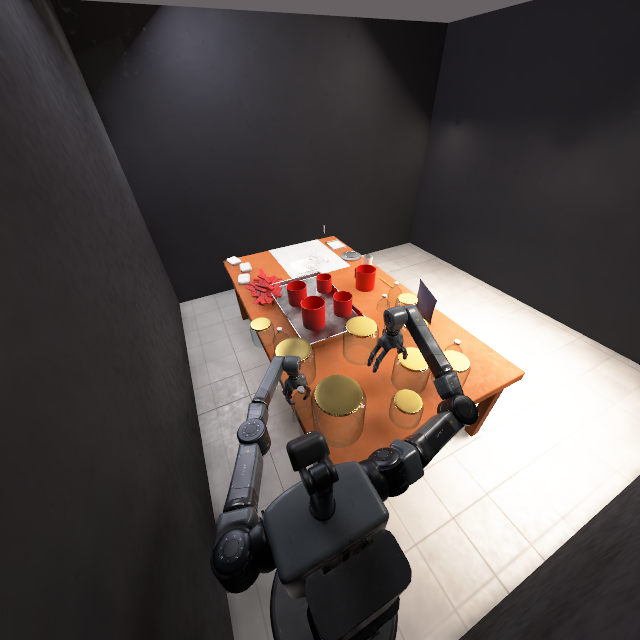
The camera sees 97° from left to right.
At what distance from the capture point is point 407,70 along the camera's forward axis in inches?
132.17

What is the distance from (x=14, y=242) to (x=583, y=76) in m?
3.970

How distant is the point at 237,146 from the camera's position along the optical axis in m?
3.022

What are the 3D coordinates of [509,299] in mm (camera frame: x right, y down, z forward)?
(2393, -259, 3526)

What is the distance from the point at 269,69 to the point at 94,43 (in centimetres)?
143.8

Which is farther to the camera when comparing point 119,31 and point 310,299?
point 119,31

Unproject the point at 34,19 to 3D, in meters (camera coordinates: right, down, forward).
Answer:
(-1.527, -1.607, 1.494)

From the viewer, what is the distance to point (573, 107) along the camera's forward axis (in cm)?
252.1

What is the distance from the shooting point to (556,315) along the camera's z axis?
3162 mm

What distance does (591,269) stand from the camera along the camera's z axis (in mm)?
2753

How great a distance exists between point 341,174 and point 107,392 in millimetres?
3667

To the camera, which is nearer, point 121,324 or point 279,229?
point 121,324

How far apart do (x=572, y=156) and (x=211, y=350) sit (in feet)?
13.171

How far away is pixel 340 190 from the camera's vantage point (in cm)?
382.9

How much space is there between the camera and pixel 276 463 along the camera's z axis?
2042 mm

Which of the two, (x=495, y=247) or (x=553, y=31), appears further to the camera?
(x=495, y=247)

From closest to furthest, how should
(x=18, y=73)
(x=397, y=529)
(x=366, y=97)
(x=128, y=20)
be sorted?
(x=18, y=73)
(x=397, y=529)
(x=128, y=20)
(x=366, y=97)

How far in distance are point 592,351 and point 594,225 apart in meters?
1.225

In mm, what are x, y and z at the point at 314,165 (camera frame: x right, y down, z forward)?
(-69, -1932, 3491)

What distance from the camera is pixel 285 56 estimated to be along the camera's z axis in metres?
2.782

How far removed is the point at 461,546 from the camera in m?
1.635

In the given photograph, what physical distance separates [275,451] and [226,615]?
34.45 inches

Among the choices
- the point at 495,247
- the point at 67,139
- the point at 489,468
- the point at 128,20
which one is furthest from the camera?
the point at 495,247
